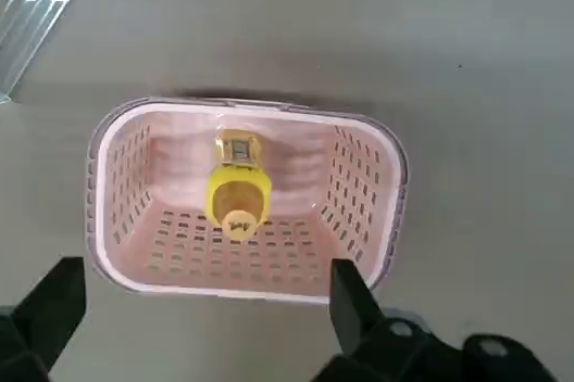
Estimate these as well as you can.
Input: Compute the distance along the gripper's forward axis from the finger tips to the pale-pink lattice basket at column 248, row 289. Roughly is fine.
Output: 0.26 m.
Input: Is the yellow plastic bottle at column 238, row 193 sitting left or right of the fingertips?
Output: Right.
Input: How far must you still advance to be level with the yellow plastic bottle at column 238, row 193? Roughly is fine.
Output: 0.22 m.
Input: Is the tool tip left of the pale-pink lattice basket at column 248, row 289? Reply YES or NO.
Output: YES.
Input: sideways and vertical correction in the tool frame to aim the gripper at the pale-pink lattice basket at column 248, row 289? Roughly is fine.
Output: 0.02 m to the right; 0.15 m down.
